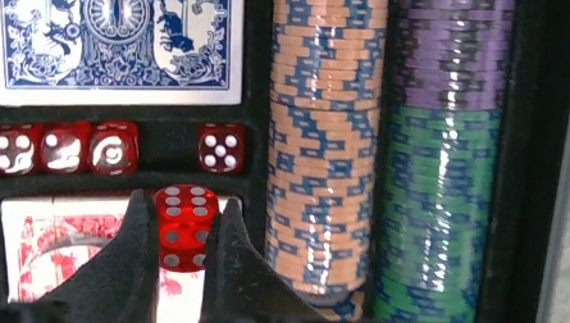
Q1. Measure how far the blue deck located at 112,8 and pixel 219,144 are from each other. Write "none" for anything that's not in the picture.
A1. 62 mm

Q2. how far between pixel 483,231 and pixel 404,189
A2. 34 mm

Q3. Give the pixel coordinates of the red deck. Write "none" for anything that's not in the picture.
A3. 64,241

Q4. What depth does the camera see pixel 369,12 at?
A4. 182 mm

